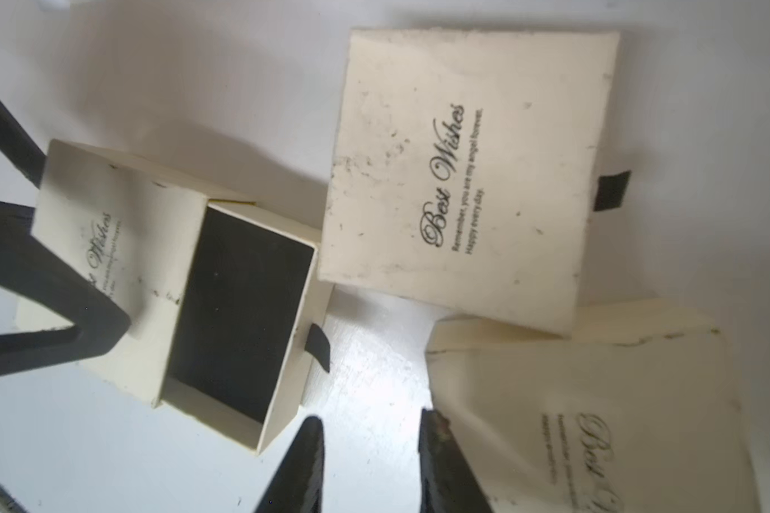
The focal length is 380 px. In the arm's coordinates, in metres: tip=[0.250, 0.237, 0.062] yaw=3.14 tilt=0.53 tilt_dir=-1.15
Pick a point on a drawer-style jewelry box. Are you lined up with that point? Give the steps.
Drawer-style jewelry box: at (97, 221)
Going straight down, the gripper lands at: (394, 364)
Error right in the image ≈ -0.109 m
Error up in the image ≈ 0.053 m
Image right, in the arm's axes = (cos(yaw), sin(yaw)) = (cos(3.14), sin(3.14)) = (-1.000, 0.002)
Image up, in the arm's axes = (-sin(yaw), cos(yaw)) = (-0.002, -1.000)
Move = error right · image right + error up · image up = -0.109 · (-1.000, 0.002) + 0.053 · (-0.002, -1.000) = (0.109, -0.053) m
New position = tip + move = (0.250, 0.237) + (0.109, -0.053) = (0.359, 0.184) m
Length of the move = √(0.109² + (-0.053)²) = 0.121 m
Lined up (within 0.02 m)? 0.121 ≥ 0.02, so no
